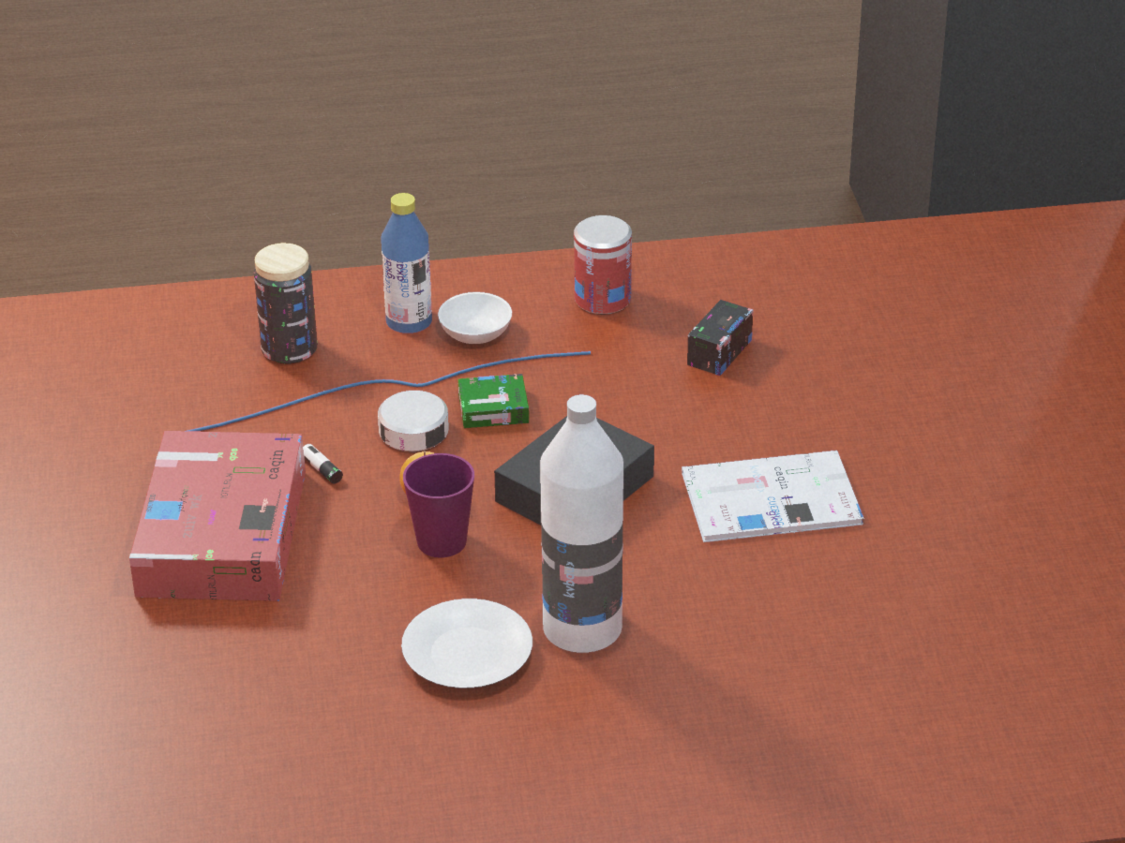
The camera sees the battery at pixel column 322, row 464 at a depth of 3.09 metres.
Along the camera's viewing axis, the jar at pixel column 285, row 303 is 3.22 metres out.
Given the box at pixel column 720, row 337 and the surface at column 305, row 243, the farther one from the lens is the surface at column 305, row 243.
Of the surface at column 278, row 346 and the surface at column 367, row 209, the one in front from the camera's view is the surface at column 278, row 346.
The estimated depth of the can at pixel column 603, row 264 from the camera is 3.31 metres.
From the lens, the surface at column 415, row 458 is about 3.04 metres away.
